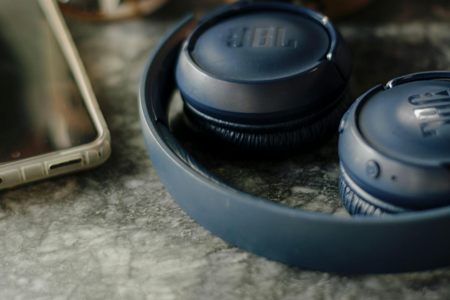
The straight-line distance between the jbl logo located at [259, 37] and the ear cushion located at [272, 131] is 4.3 cm.
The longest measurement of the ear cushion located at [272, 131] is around 6.1 cm.
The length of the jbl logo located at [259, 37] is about 3.1 cm.
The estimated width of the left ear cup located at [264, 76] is 7.3 cm.
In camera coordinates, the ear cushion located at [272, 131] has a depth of 36.2 cm.
